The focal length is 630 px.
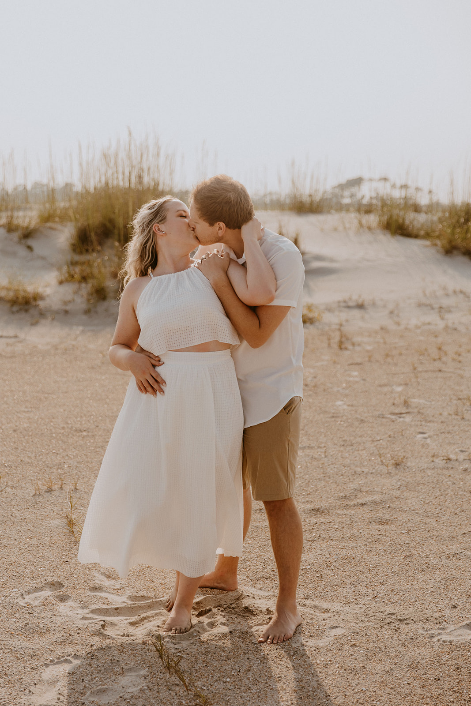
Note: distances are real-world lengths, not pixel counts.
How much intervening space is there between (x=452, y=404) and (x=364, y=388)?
903mm

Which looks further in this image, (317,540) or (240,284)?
(317,540)

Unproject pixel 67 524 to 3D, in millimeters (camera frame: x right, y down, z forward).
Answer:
(-938, 959, 3543)

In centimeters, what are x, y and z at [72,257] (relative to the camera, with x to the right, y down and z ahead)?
(-251, -146, 975)

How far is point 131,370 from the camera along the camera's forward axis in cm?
260

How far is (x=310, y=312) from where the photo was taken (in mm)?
9195

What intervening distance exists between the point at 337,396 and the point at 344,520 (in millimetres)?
2476

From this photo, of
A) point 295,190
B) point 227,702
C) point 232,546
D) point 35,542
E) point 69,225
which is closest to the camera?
point 227,702

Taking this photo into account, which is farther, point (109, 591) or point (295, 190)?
point (295, 190)

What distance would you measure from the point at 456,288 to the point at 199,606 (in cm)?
862

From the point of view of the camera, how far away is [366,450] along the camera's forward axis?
4711mm

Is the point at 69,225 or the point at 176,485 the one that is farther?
the point at 69,225

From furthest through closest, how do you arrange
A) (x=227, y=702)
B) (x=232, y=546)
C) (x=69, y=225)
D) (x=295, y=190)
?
(x=295, y=190) → (x=69, y=225) → (x=232, y=546) → (x=227, y=702)

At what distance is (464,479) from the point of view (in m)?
4.14

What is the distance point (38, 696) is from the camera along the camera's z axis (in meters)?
2.22

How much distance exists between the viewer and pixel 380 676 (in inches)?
91.9

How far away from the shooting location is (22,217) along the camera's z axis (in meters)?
11.1

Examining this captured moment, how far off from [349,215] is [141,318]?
1161 centimetres

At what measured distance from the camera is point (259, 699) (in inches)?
87.6

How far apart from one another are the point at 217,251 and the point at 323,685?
1.69 m

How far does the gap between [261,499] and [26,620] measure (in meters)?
1.12

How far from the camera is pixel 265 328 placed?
2.46m

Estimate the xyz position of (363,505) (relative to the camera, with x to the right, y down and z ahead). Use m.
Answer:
(0.78, 0.92, 3.83)
